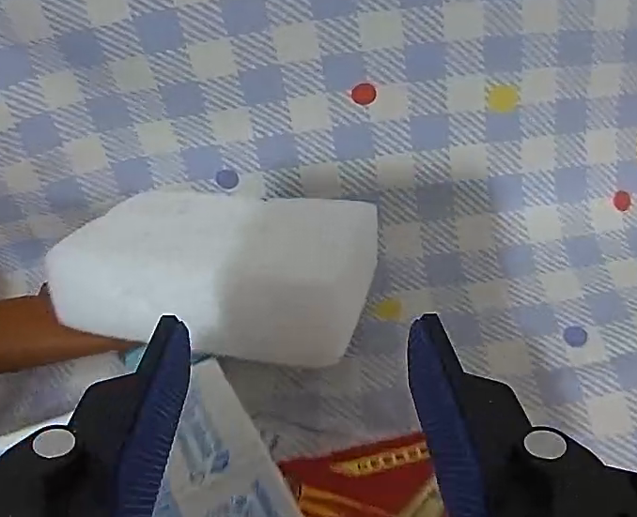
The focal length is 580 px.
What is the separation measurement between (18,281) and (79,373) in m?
0.075

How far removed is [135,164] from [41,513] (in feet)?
0.580

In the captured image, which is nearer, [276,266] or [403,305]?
[276,266]

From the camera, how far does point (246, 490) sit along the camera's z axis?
0.126 m

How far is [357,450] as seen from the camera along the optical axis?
0.175m

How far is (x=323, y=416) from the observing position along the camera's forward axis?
0.188 metres

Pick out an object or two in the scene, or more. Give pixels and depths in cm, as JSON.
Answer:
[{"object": "milk carton", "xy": [197, 516], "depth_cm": 12.4}, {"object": "foam block", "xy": [225, 281], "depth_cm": 16.8}]

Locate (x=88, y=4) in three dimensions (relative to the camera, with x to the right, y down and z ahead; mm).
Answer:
(-78, -84, 170)

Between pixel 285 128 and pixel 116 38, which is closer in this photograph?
pixel 116 38

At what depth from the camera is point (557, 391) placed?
0.185 metres

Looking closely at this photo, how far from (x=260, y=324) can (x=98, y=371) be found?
75 mm

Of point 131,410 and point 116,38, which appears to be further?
point 116,38

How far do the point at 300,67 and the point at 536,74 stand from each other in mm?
91

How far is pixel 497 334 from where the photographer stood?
207 millimetres

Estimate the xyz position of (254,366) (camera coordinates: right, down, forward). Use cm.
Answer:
(-2.2, 3.8, 20.1)

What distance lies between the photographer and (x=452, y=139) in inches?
8.73

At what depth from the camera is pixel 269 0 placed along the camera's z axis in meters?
0.178

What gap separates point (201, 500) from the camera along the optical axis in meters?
0.127
